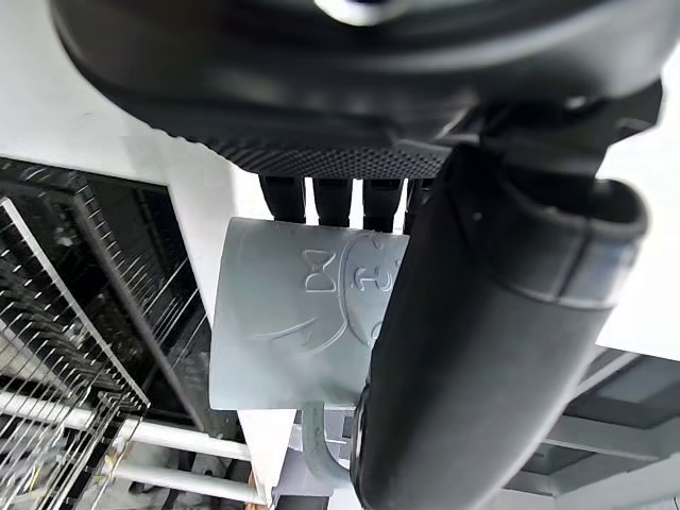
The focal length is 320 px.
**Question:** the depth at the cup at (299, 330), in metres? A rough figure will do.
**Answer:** About 0.10 metres

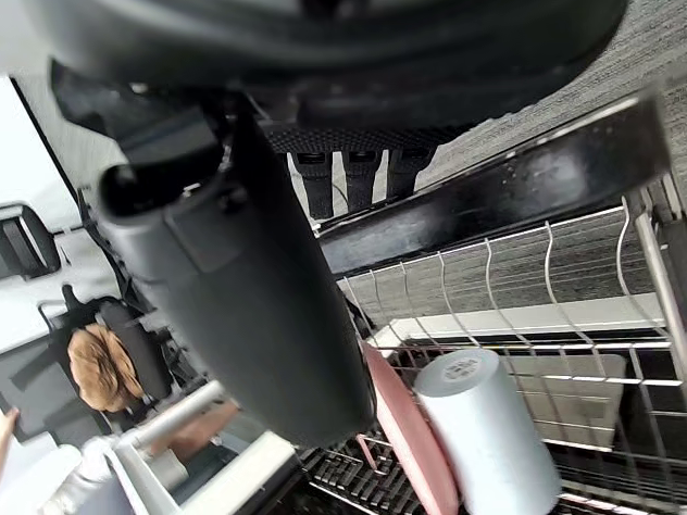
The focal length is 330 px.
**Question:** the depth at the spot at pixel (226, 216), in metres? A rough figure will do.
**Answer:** About 0.05 metres

